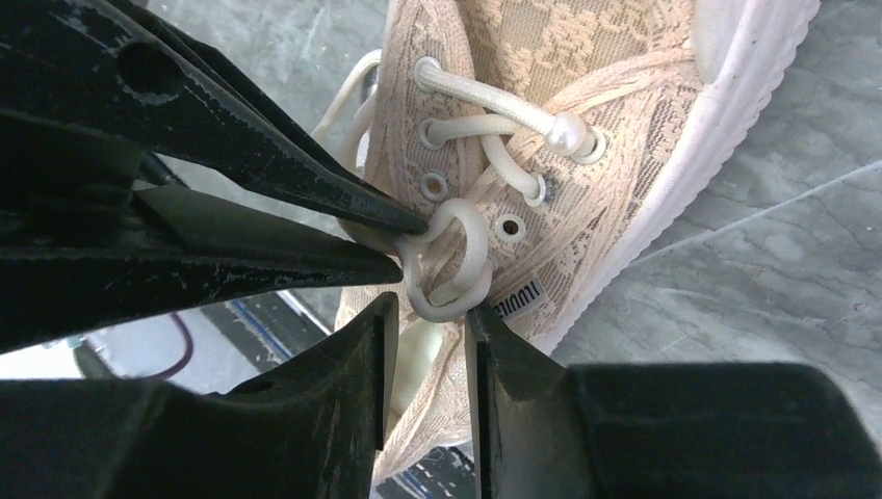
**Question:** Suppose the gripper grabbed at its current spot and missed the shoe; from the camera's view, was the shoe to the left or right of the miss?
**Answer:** right

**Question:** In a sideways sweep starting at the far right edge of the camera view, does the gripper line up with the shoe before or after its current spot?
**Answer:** before

